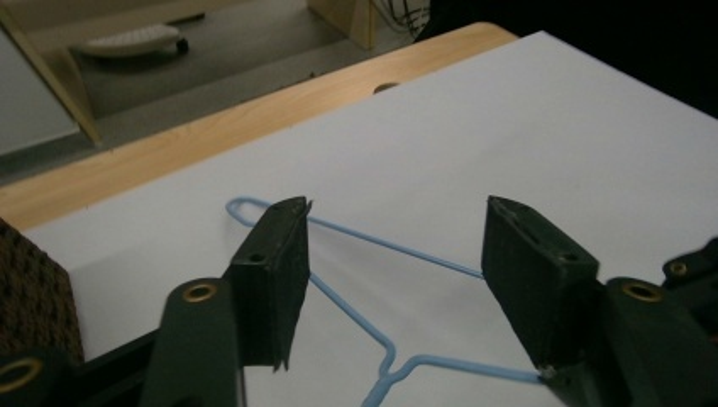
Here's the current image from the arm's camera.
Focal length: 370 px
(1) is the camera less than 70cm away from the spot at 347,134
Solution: yes
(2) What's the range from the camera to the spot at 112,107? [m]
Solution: approximately 1.404m
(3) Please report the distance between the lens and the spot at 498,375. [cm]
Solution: approximately 23.4cm
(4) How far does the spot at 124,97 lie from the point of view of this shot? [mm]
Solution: approximately 1444mm
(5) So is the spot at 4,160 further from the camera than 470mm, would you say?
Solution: yes
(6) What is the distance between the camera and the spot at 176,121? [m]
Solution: approximately 1.351m
